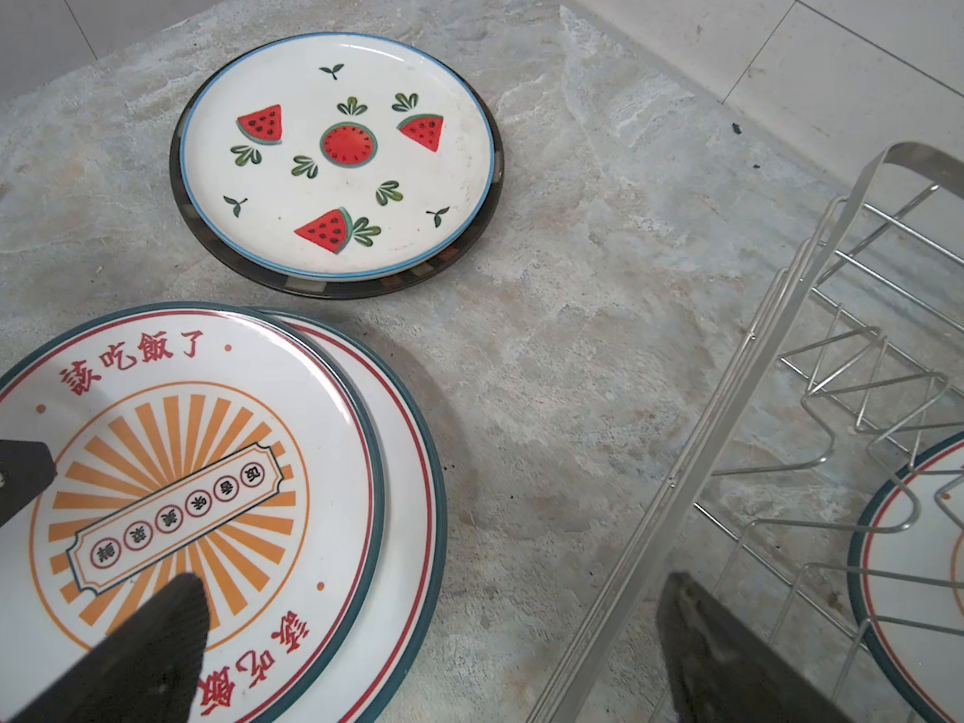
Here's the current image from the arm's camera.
Which side edge, right or left, would the dish rack seen at <870, 328> leave the frame through if it took the longest horizontal path out?
Answer:
left
Stitching this image onto the left end of a panorama, would the dish rack seen at <870, 328> sit nearer the stitch line than the far edge?
Answer:
yes
If a marble started at the plate seen at <198, 421> and rolled straight toward the right edge of the photo, would it cross the photo's centre line?
Answer:
yes
In a vertically flipped version of this photo, is the plate seen at <198, 421> on the left or right?
Answer:
left
